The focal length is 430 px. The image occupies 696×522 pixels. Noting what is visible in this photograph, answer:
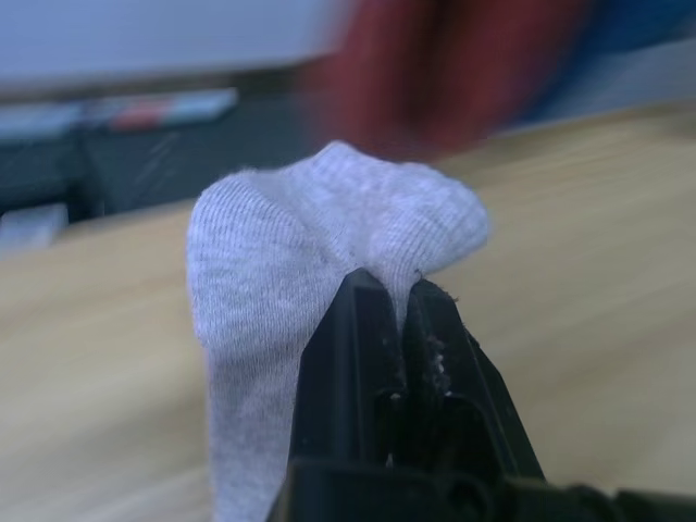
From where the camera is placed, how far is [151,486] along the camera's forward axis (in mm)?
131

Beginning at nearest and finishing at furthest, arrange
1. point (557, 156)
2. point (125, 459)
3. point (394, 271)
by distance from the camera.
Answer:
point (394, 271)
point (125, 459)
point (557, 156)

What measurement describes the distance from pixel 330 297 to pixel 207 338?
2.8cm

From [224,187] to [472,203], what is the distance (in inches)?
2.35

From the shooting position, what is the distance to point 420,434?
0.214 ft

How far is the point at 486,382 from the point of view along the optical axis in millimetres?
67

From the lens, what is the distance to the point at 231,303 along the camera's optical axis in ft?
0.306

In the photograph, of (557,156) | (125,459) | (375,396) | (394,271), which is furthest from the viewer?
(557,156)

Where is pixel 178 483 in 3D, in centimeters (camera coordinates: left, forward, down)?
(4.9, 12.9, 6.7)

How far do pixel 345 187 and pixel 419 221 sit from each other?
0.105 ft

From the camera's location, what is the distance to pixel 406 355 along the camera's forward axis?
0.245 ft

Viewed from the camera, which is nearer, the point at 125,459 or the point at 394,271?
the point at 394,271

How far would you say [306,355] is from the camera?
71mm

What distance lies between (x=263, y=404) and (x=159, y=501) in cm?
6.6

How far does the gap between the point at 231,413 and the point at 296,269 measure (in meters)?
0.034

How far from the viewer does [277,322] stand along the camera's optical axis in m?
0.094

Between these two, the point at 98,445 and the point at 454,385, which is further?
the point at 98,445

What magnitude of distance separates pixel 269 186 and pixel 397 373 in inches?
2.64

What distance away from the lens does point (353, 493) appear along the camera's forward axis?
48mm

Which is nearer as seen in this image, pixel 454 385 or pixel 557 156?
pixel 454 385

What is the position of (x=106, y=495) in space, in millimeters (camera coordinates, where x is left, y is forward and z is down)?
(72, 132, 71)

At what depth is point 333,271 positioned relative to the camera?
0.100 metres

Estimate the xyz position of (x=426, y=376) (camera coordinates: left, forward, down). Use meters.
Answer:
(-0.013, 0.067, 0.018)
